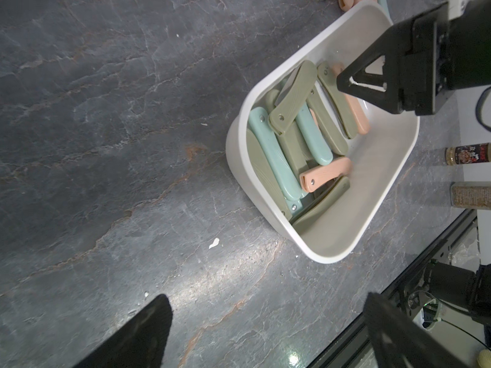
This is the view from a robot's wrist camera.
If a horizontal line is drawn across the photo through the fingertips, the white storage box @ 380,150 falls above it.
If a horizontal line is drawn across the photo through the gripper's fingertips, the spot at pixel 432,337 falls below it.
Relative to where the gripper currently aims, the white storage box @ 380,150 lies 15 centimeters right and 0 centimeters up.
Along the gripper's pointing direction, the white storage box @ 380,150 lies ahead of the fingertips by 20 centimeters.
